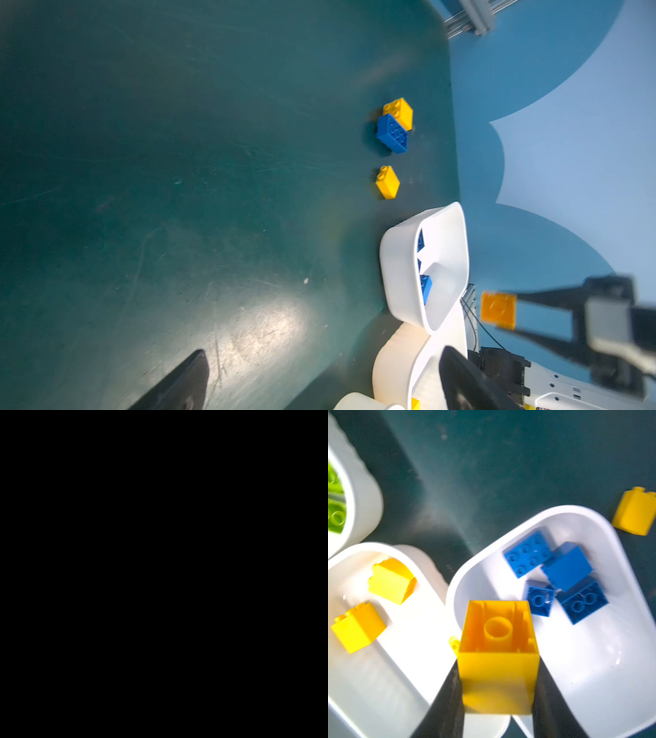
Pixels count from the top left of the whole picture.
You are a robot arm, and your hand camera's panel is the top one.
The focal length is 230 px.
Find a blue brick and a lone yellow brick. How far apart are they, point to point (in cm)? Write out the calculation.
Blue brick: pixel (392, 133), depth ~ 34.6 cm
Lone yellow brick: pixel (387, 182), depth ~ 34.9 cm
Gap in the image plane ~ 6.7 cm
Depth gap = 34.9 - 34.6 = 0.3 cm
Straight-line distance = sqrt(gap in the image plane**2 + depth gap**2) = sqrt(6.7**2 + 0.3**2) = 6.7 cm
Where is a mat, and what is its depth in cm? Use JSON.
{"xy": [178, 177], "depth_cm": 16.8}
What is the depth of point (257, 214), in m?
0.212
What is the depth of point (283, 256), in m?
0.232
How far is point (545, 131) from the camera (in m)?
0.572
